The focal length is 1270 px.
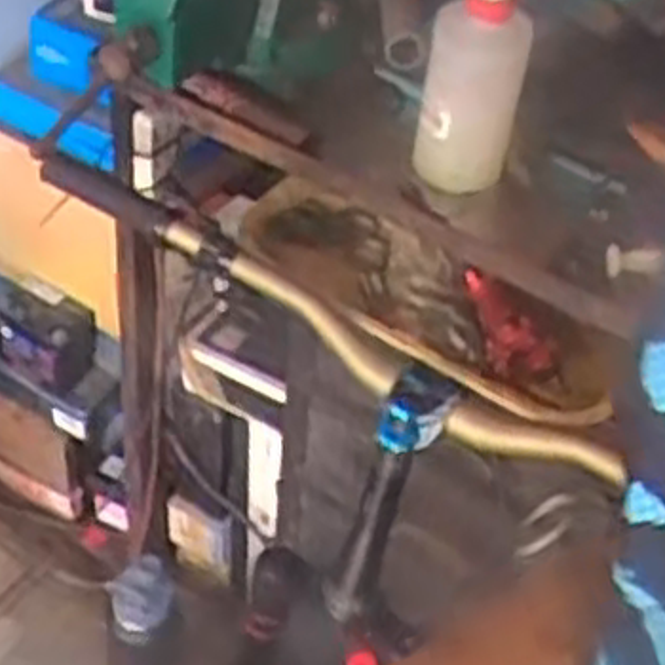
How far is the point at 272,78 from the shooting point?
43.90 inches

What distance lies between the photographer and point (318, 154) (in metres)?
1.026

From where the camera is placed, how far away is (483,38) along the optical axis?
3.108ft

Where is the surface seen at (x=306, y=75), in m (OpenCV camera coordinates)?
(-0.023, -0.236, 1.160)

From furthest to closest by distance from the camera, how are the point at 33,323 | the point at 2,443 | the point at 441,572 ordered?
the point at 2,443, the point at 33,323, the point at 441,572

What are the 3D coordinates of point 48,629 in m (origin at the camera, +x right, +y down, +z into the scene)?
(-0.377, 0.394, 1.704)

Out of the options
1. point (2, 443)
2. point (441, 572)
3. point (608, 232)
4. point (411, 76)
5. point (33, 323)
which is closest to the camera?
point (608, 232)

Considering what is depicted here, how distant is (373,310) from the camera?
1086 mm

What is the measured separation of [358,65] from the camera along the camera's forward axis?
3.633ft

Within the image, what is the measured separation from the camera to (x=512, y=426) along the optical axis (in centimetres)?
99.0

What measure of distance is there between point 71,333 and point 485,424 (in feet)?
2.448

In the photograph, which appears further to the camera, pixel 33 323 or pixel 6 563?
pixel 6 563

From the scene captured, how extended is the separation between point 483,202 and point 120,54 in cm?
31.0

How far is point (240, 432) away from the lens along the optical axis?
4.900ft

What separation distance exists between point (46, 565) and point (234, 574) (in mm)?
309

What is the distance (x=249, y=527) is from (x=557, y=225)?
0.739 m

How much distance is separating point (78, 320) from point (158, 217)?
559 mm

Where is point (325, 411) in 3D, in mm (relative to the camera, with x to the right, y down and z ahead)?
(-7, 77, 1268)

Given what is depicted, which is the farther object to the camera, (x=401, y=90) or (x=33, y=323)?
(x=33, y=323)

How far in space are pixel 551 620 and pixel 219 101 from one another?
67.3cm

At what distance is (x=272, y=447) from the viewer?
1502 millimetres

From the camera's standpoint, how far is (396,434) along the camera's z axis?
0.991 metres

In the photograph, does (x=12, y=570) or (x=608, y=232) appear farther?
(x=12, y=570)
